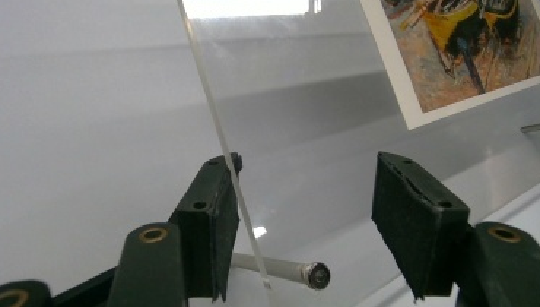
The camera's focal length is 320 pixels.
Work out how far the spot at pixel x=189, y=84 is from the camera's viewpoint.
(A) 214 mm
(B) 314 mm
-> A
dist the spot at pixel x=189, y=84 to the spot at pixel x=44, y=195?
(A) 166 mm
(B) 70 mm
(C) 108 mm
-> C
the depth at the spot at pixel x=44, y=195?
(A) 210 mm
(B) 99 mm
(C) 68 mm
(D) 144 mm
-> D
how far is it the spot at pixel x=85, y=155 to the spot at pixel x=8, y=73
(A) 158 mm
(B) 73 mm
-> B
Along the viewing direction, how far away is the spot at pixel x=351, y=218?
(A) 123 mm
(B) 188 mm
(C) 288 mm
-> B
For this image, determine the depth of the spot at pixel x=463, y=234.
(A) 38 mm
(B) 69 mm
-> B
